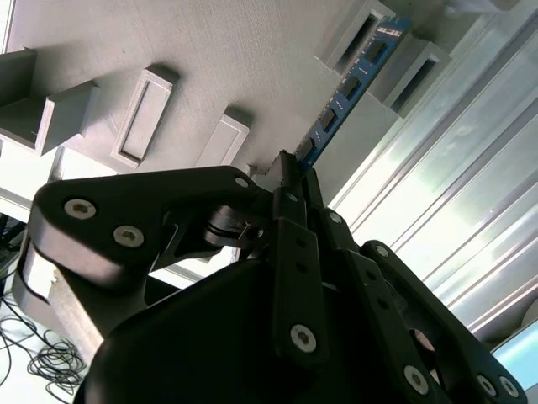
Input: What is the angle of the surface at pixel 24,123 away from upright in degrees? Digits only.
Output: 5
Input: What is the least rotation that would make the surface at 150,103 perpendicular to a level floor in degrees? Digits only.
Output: 86
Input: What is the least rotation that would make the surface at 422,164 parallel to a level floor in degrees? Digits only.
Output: 0
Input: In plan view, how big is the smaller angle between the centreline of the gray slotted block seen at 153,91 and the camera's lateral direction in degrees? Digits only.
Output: 59
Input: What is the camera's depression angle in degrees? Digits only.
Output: 59
